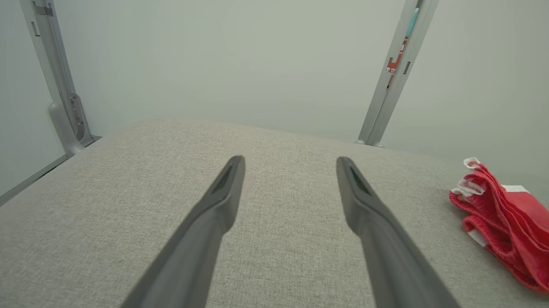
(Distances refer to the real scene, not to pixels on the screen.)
Going straight from point 38,168 to point 302,164 covers 78.1 cm.
Along the camera's viewing axis, point 302,164 is 33.6 cm out.
Checking point 171,205 against point 38,168, the one with less depth is point 171,205.
The Euclidean distance from point 269,235 to point 150,167 measures 18.3 cm.
